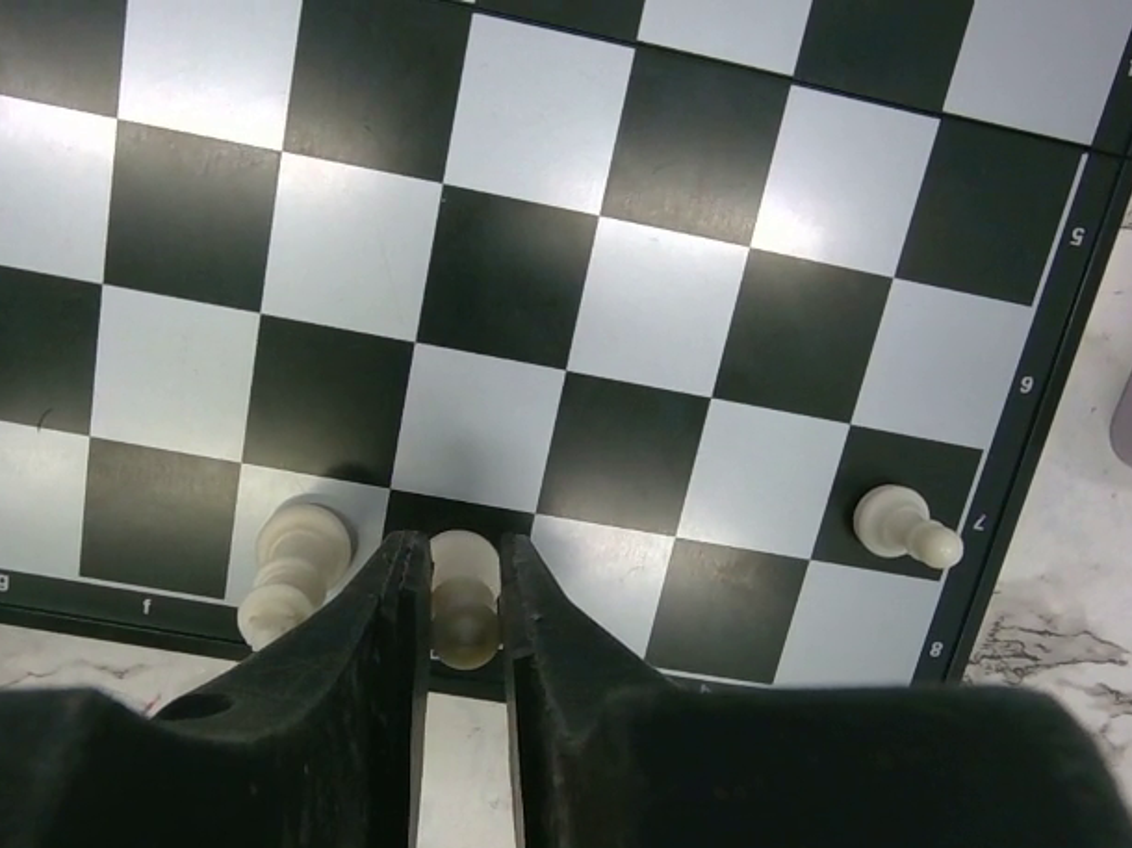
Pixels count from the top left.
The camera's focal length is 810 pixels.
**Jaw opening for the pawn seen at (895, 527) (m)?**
0.013 metres

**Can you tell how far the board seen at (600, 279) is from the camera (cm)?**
16.3 centimetres

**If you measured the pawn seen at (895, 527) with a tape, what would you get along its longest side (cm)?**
2.2 centimetres

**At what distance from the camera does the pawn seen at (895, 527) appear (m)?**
0.170 metres

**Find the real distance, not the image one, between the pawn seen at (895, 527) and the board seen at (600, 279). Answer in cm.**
8.2 centimetres

